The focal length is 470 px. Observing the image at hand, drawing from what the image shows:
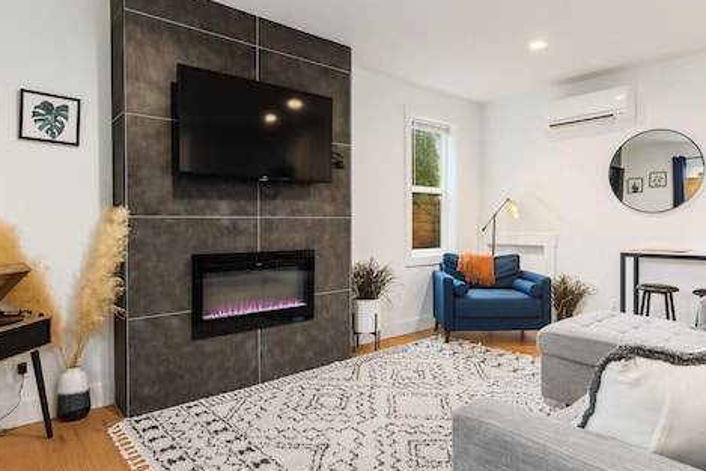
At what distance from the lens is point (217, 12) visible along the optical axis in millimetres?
3082

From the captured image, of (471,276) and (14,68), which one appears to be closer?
(14,68)

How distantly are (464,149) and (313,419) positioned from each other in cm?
373

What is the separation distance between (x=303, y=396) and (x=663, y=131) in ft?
12.6

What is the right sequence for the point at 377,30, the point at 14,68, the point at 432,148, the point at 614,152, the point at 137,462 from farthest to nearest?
the point at 432,148, the point at 614,152, the point at 377,30, the point at 14,68, the point at 137,462

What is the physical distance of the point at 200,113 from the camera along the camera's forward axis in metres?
2.93

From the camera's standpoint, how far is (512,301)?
4.14 meters

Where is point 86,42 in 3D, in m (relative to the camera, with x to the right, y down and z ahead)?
(-1.61, -1.17, 2.91)

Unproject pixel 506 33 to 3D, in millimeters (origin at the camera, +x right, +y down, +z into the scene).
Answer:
(1181, -1549, 3492)

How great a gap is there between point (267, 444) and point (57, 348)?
139 centimetres

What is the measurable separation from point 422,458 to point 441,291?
7.54 feet

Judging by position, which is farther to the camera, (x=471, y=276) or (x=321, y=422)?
(x=471, y=276)

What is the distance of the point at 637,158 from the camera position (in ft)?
14.0

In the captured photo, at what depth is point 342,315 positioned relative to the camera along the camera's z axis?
12.5 ft

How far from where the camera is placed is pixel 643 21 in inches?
127

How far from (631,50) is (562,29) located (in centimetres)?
87

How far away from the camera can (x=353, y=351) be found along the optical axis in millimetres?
4061

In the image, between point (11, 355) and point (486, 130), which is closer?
point (11, 355)

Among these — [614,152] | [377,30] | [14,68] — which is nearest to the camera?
[14,68]

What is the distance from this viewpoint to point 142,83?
280cm

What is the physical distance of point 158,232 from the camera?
2905 millimetres

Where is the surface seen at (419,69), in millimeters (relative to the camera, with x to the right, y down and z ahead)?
(634, -1573, 4374)

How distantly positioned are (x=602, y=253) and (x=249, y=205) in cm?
346
